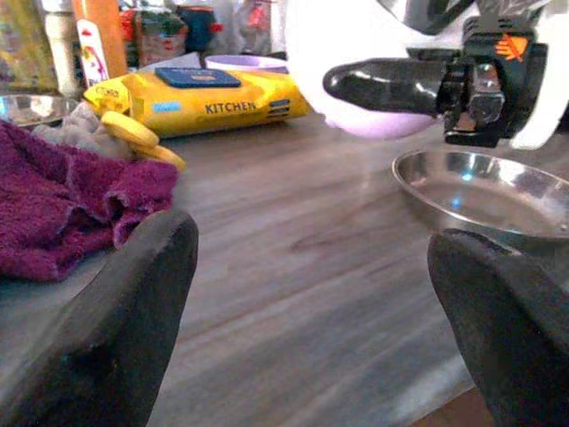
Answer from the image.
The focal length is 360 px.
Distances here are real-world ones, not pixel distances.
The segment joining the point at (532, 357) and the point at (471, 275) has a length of 2 cm.
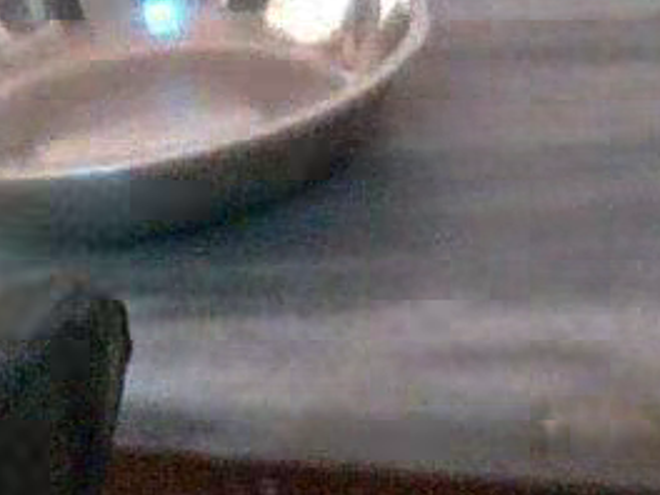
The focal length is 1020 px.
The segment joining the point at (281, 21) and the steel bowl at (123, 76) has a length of 5 cm.
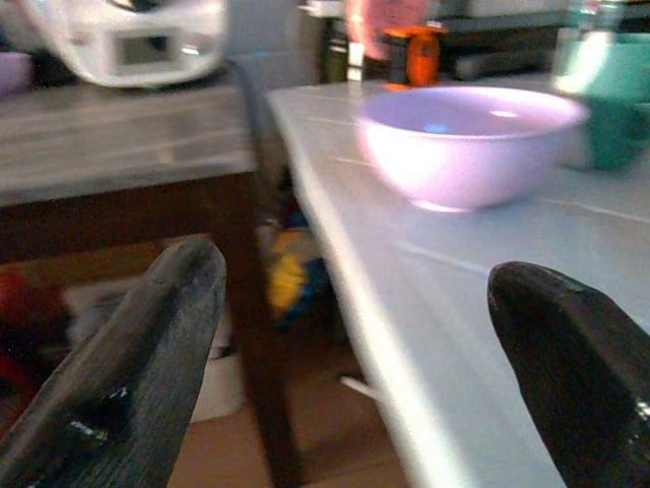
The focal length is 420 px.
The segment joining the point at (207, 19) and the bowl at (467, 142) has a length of 65 cm.
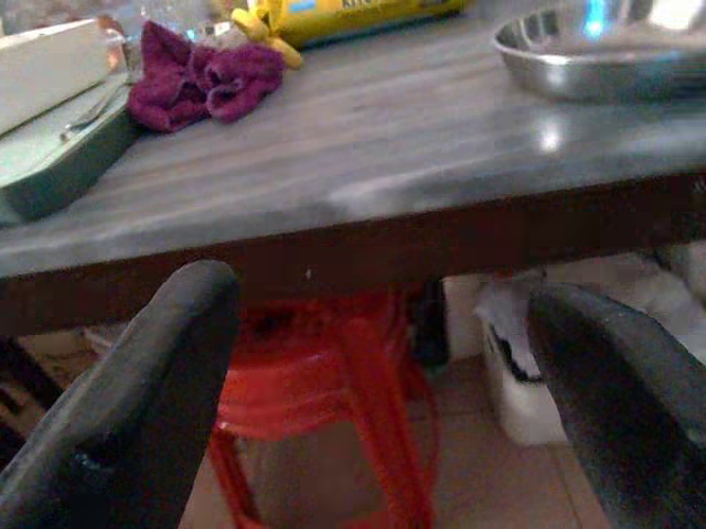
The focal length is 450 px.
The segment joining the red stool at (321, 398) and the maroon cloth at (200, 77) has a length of 34 cm.
